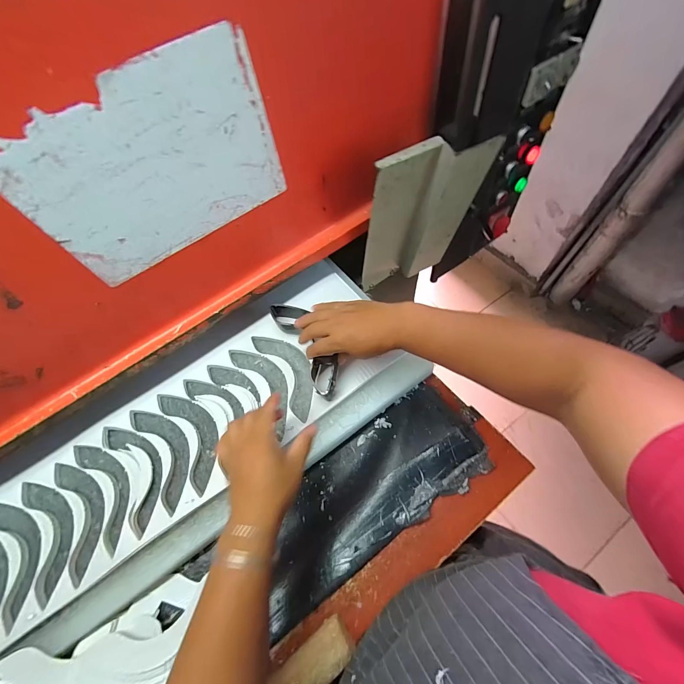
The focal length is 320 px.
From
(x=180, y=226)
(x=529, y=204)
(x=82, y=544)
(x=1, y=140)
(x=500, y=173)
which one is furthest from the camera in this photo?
(x=529, y=204)

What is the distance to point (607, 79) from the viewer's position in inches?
37.63

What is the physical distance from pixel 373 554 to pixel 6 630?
435mm

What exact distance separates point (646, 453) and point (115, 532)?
1.865 feet

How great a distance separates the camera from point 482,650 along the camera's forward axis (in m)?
0.190

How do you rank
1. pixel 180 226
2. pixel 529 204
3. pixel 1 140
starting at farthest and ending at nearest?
1. pixel 529 204
2. pixel 180 226
3. pixel 1 140

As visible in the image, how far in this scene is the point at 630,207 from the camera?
118.5cm

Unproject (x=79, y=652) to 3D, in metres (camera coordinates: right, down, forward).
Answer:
(-0.311, 0.367, 0.376)

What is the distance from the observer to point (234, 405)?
0.489 m

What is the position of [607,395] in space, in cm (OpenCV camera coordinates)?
(21.9, 4.4, 26.3)

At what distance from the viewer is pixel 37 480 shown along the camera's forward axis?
17.96 inches

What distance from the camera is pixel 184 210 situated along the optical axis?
0.366 meters

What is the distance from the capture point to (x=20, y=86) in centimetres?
23.2

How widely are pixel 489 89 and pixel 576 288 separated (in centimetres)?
147.6

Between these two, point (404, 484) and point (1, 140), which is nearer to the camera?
point (1, 140)

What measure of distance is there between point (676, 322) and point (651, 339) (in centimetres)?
10.3

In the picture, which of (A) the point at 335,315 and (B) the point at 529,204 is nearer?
(A) the point at 335,315

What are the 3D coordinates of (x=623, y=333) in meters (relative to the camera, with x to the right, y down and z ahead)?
(1.391, -0.044, 1.577)

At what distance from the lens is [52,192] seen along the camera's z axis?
28.6 cm

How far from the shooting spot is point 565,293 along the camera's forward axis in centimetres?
162.7

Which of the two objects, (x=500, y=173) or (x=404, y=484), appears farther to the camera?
(x=500, y=173)

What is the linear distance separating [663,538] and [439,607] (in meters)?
0.148

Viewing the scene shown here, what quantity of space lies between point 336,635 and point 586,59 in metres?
1.525
